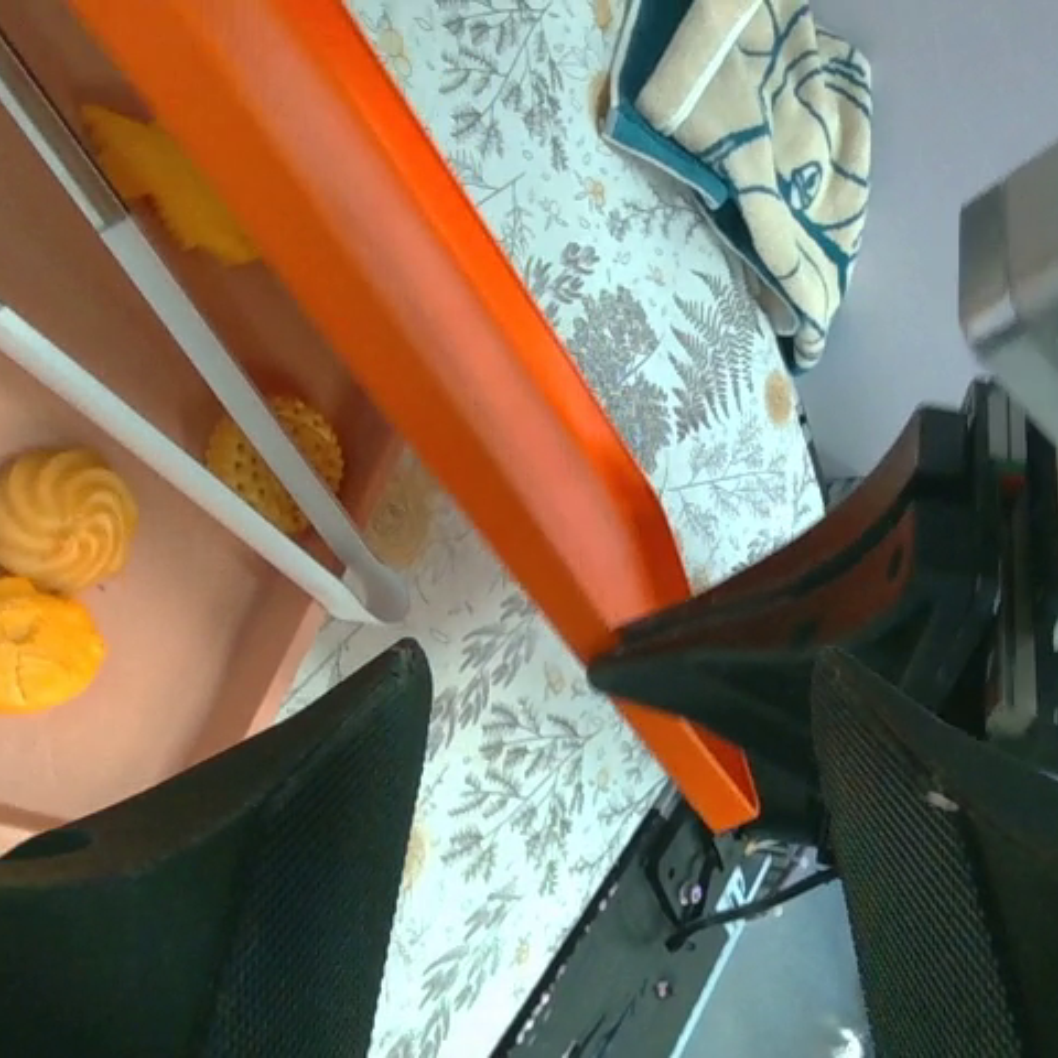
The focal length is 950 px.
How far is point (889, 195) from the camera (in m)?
0.669
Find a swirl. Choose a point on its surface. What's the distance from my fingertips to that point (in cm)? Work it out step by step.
Where the fingertips would meet: at (623, 659), depth ≈ 14.9 cm
Swirl: at (58, 514), depth ≈ 26.1 cm
Ahead = object depth - fingertip depth = 26.1 - 14.9 = 11.2 cm
Right of the fingertips ≈ -15.9 cm
Down from the fingertips ≈ -2.6 cm
Total distance = √(ahead² + right² + down²) = √(11.2² + (-15.9)² + (-2.6)²) = 19.6 cm
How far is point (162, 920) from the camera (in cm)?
6.4
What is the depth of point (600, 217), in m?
0.517
